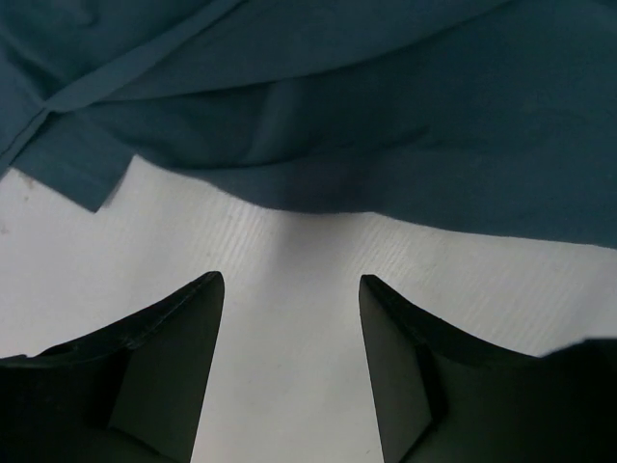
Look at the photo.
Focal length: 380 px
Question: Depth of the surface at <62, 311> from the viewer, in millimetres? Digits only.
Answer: 249

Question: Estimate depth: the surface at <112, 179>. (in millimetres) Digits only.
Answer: 225

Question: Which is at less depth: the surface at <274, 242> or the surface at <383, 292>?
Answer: surface at <383, 292>

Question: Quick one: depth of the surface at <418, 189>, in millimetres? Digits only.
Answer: 211

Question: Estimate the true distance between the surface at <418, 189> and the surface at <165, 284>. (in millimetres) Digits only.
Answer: 166

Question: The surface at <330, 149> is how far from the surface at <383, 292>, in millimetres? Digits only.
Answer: 114

